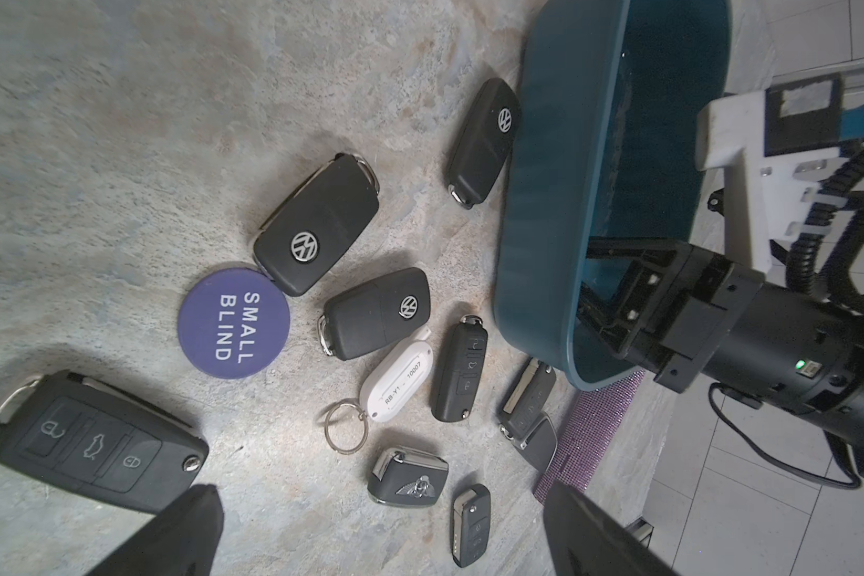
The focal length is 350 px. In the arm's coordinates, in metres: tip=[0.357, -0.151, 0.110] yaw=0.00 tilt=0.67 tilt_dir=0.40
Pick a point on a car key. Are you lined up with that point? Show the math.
Car key: pixel (87, 438)
Spot straight below the gripper: (268, 370)
Offset right in the image: about -0.067 m
Offset up in the image: about -0.001 m
Image right, in the arm's axes = (cos(yaw), sin(yaw)) = (cos(0.00), sin(0.00)) = (1.000, 0.000)
Image up, in the arm's axes = (-sin(yaw), cos(yaw)) = (0.000, 1.000)
Move = offset right * image right + offset up * image up = -0.067 * (1.000, 0.000) + (-0.001) * (0.000, 1.000) = (-0.067, -0.001) m
Target = tip + move = (0.357, -0.151) + (-0.067, -0.001) = (0.290, -0.152) m
Distance to move = sqrt((-0.067)^2 + (-0.001)^2) = 0.067 m
Lined up (within 0.02 m)? 0.067 >= 0.02, so no
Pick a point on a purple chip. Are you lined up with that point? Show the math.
Purple chip: pixel (235, 309)
Spot straight below the gripper: (268, 370)
Offset right in the image: about -0.013 m
Offset up in the image: about 0.031 m
Image right, in the arm's axes = (cos(yaw), sin(yaw)) = (cos(0.00), sin(0.00)) = (1.000, 0.000)
Image up, in the arm's axes = (-sin(yaw), cos(yaw)) = (0.000, 1.000)
Move = offset right * image right + offset up * image up = -0.013 * (1.000, 0.000) + 0.031 * (0.000, 1.000) = (-0.013, 0.031) m
Target = tip + move = (0.357, -0.151) + (-0.013, 0.031) = (0.344, -0.120) m
Distance to move = sqrt((-0.013)^2 + 0.031^2) = 0.034 m
Lined up (within 0.02 m)? 0.034 >= 0.02, so no
